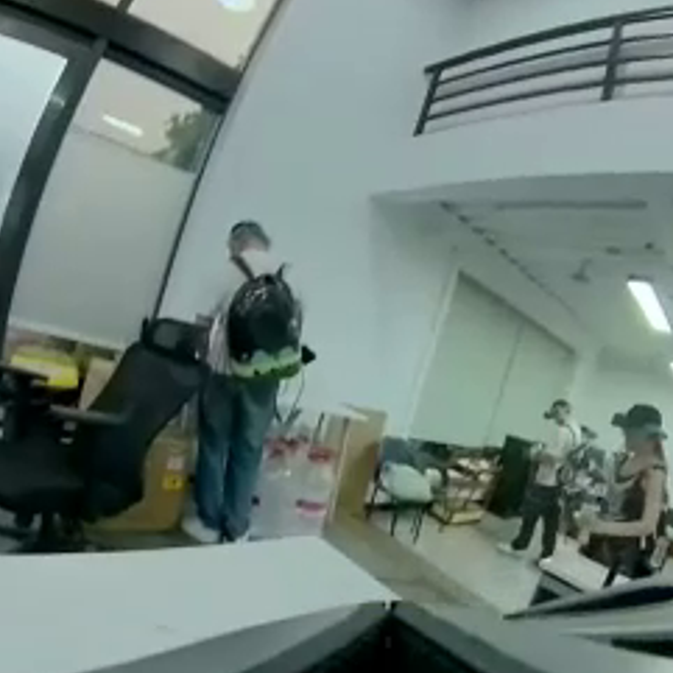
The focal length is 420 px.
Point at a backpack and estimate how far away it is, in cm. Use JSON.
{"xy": [263, 325], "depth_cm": 168.0}
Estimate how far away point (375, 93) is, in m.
2.838
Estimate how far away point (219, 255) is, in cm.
252.1
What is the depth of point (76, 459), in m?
1.215
